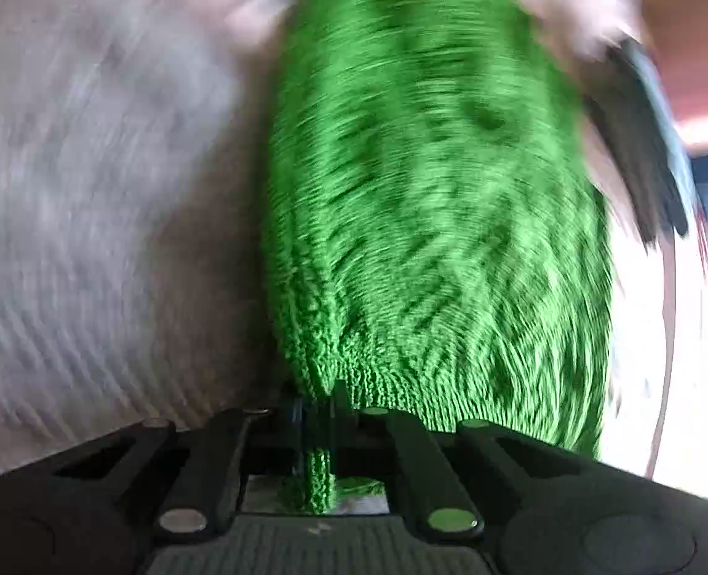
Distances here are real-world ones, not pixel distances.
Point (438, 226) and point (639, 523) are twenty-two centimetres apart.
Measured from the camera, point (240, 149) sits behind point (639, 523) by twelve centimetres.
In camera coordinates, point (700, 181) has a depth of one hundred forty-six centimetres.
